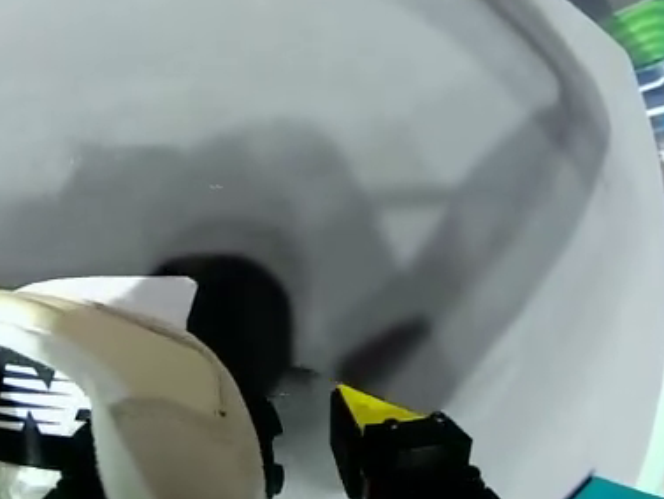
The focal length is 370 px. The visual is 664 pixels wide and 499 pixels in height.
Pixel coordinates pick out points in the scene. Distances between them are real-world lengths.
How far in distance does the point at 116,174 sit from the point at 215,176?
43mm

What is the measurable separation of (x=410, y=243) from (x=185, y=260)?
11.2 centimetres

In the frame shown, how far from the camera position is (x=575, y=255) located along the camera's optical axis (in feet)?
0.885

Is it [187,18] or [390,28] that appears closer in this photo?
[187,18]

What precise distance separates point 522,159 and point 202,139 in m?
0.219

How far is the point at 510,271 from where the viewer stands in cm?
22.8

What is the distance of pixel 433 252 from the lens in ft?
0.654

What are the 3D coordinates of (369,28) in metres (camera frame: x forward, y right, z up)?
(0.195, 0.026, 0.132)

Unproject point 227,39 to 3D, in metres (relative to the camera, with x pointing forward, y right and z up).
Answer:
(0.159, -0.049, 0.105)

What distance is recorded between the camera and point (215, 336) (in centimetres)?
14.9

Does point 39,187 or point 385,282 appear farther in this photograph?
point 385,282

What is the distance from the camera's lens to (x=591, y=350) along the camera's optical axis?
0.282 m

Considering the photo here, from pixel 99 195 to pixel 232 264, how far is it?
0.065m

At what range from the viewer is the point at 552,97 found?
0.279m

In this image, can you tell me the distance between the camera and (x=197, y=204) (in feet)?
0.490

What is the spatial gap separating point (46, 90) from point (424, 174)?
0.199 m

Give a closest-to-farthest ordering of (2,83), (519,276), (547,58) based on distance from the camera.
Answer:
(2,83)
(519,276)
(547,58)

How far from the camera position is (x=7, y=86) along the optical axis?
0.111m

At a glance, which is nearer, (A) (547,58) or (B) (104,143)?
(B) (104,143)

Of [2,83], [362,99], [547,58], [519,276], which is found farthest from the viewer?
[547,58]

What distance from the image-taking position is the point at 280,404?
0.159 m

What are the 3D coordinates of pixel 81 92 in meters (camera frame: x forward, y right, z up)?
(0.128, -0.110, 0.072)

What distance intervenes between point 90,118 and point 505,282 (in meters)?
0.250
